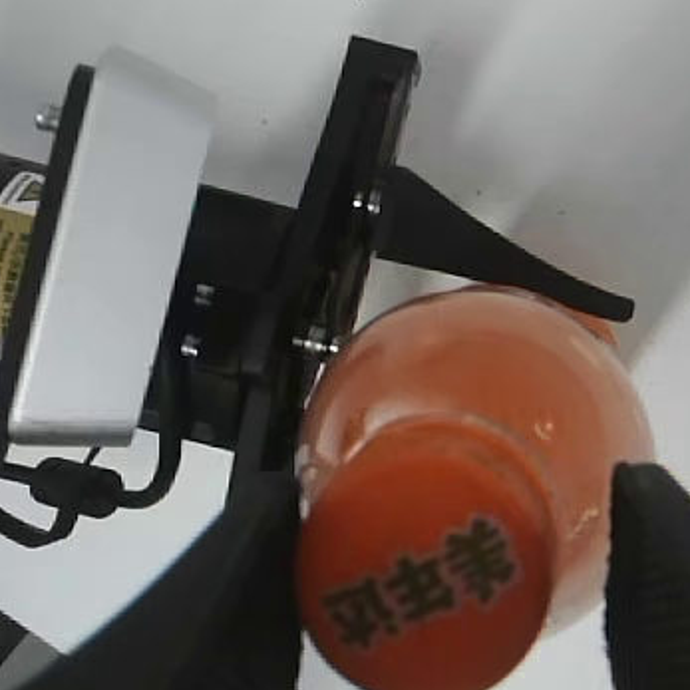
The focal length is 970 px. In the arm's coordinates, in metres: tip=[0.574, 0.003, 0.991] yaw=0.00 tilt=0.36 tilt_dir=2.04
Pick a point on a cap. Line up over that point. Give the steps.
Cap: at (422, 585)
Where the gripper would land: (457, 543)
Gap right in the image ≈ -0.001 m
Gap up in the image ≈ 0.000 m
Image right, in the arm's axes = (cos(yaw), sin(yaw)) = (cos(0.00), sin(0.00)) = (1.000, 0.000)
Image up, in the arm's axes = (-sin(yaw), cos(yaw)) = (0.000, 1.000)
Move = gap right × image right + gap up × image up = -0.001 × (1.000, 0.000) + 0.000 × (0.000, 1.000) = (-0.001, 0.000) m
Target = tip + move = (0.574, 0.003) + (-0.001, 0.000) = (0.573, 0.003) m
Distance to move = √((-0.001)² + 0.000²) = 0.001 m
Lined up before the move (within 0.02 m)? 0.001 < 0.02, so yes
